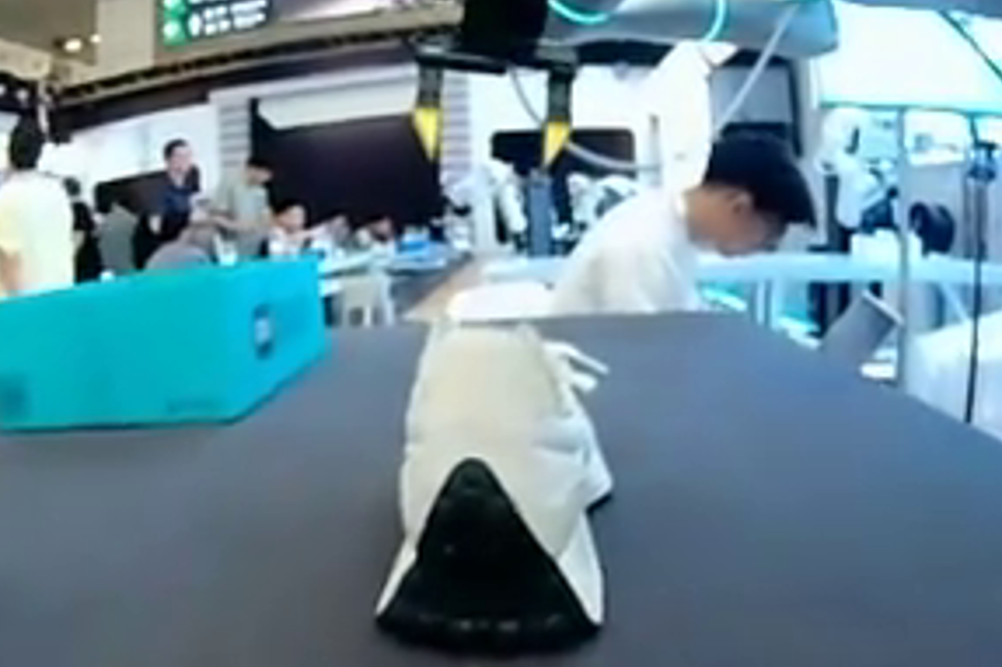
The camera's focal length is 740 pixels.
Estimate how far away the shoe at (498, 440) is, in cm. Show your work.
Actual span ≈ 12.4 cm
Endpoints: (488, 650), (505, 325)
Apparent span = √((505 - 488)² + (650 - 325)²) = 325 px
Distance = focal length × actual span / apparent span = 740 × 12.4 / 325 = 28.2 cm
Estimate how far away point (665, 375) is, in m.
0.778
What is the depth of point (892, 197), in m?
2.339
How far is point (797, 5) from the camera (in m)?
0.790
